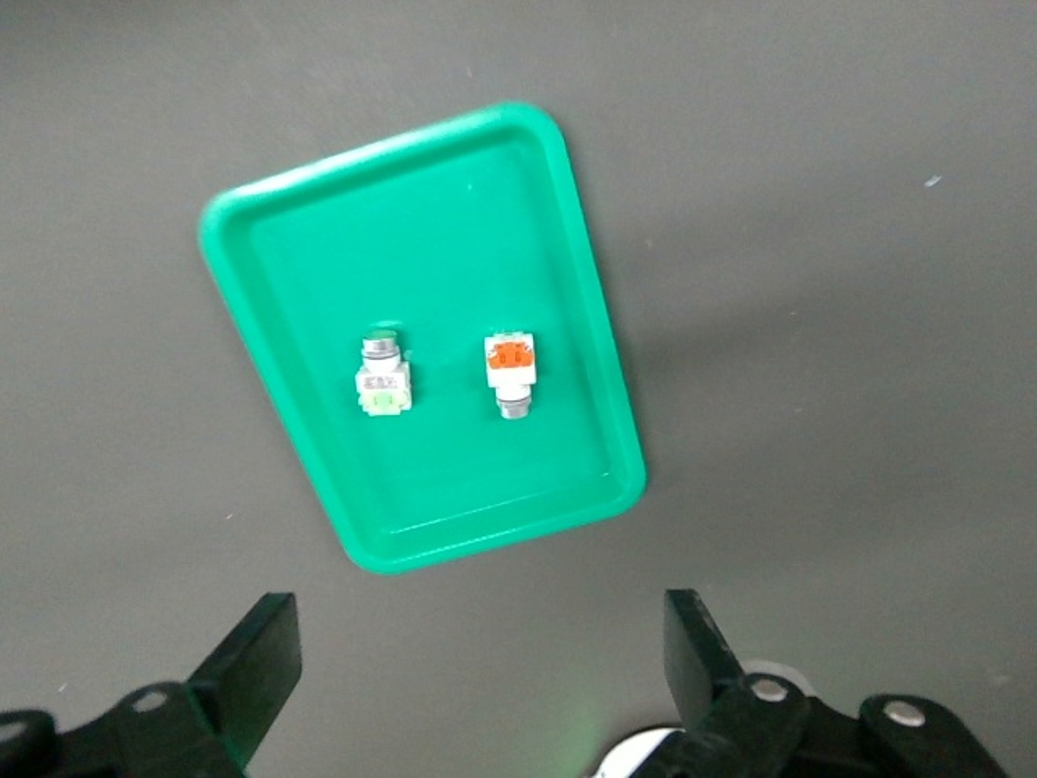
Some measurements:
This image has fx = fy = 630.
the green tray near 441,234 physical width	0.263 meters.
